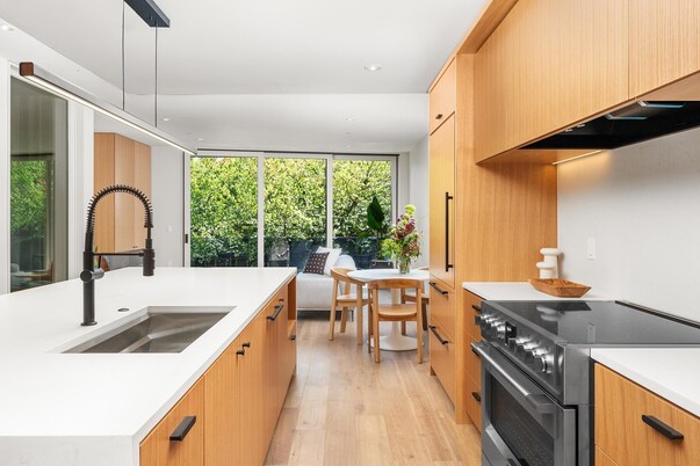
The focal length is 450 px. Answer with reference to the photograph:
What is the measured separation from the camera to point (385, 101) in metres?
4.80

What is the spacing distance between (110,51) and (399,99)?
2.72 metres

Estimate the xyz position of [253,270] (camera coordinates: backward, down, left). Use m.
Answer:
(-3.19, 0.27, 0.68)

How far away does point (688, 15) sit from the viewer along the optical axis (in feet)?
3.49

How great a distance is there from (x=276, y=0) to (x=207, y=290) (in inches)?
60.9

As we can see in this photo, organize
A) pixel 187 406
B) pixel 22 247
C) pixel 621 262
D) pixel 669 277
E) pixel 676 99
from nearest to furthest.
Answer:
1. pixel 187 406
2. pixel 676 99
3. pixel 669 277
4. pixel 621 262
5. pixel 22 247

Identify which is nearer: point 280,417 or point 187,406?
point 187,406

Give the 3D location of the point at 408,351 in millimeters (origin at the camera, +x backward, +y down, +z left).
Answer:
(-4342, 1133, -551)

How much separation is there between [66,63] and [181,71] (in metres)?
1.00

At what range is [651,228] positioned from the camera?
6.18ft

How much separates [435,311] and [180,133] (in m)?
4.91

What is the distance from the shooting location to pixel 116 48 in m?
3.01

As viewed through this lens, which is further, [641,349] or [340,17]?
[340,17]

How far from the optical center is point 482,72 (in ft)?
8.39

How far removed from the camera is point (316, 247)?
24.9 feet

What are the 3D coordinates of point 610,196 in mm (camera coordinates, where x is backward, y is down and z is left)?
(-2202, -176, -1249)

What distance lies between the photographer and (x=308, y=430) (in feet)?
8.62

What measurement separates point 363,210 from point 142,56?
16.4 feet

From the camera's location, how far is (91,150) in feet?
14.9

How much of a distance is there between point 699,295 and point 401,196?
6.40 m

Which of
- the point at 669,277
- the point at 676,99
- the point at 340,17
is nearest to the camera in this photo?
the point at 676,99

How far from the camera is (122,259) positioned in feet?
19.5

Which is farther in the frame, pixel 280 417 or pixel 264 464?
pixel 280 417
